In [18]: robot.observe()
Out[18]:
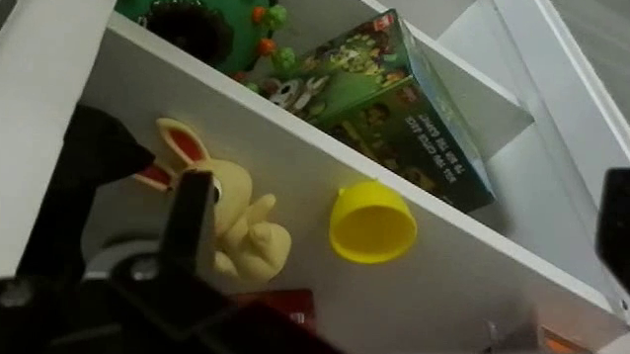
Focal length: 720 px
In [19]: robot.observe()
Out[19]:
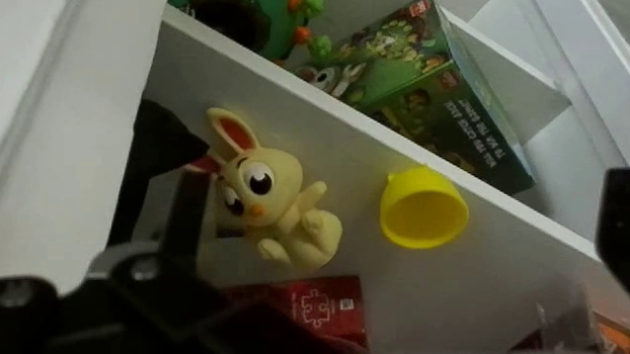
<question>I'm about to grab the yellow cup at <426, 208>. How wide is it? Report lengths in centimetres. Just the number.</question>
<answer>6</answer>
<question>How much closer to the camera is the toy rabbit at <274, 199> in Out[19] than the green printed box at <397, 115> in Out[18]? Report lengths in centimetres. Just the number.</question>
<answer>21</answer>
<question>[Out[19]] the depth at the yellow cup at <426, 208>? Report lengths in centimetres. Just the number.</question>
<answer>50</answer>
